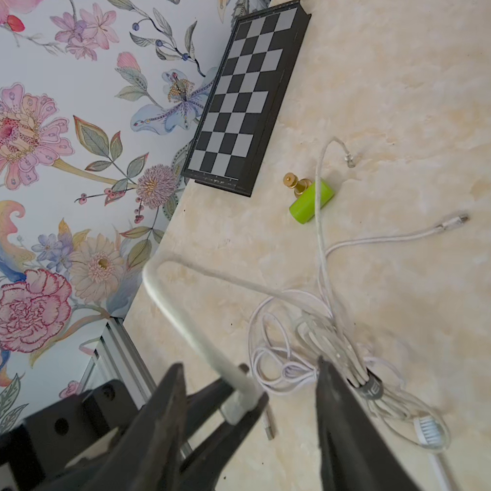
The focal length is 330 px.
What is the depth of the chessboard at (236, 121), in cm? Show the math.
Physical size ~ 31.5 cm
Endpoints: (215, 186), (275, 6)
Size in pixels = sqrt((275 - 215)**2 + (186 - 6)**2) = 190 px
Depth = focal length * physical size / size in pixels = 330 * 31.5 / 190 = 54.7 cm
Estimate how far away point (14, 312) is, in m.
0.583
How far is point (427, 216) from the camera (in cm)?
34.9
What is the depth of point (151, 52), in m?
0.607
